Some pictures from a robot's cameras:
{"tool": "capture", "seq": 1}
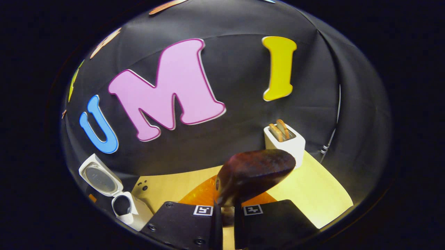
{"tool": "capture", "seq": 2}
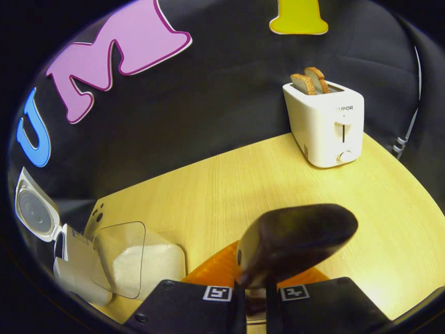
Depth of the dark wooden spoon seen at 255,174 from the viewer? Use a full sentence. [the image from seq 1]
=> Seen from the camera, the dark wooden spoon seen at 255,174 lies at a depth of 4.9 centimetres.
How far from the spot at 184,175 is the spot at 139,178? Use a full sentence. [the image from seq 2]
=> The spot at 139,178 and the spot at 184,175 are 18.8 centimetres apart.
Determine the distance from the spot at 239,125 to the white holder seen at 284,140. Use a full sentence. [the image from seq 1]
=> distance from the spot at 239,125 to the white holder seen at 284,140 is roughly 20.1 centimetres
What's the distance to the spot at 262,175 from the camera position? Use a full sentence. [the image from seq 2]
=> Seen from the camera, the spot at 262,175 lies at a depth of 36.7 centimetres.
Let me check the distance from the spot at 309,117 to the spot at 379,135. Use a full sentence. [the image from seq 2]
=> The Euclidean distance from the spot at 309,117 to the spot at 379,135 measures 39.9 centimetres.
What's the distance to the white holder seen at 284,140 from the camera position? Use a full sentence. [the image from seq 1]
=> As far as I can tell, the white holder seen at 284,140 is 39.4 centimetres from the camera.
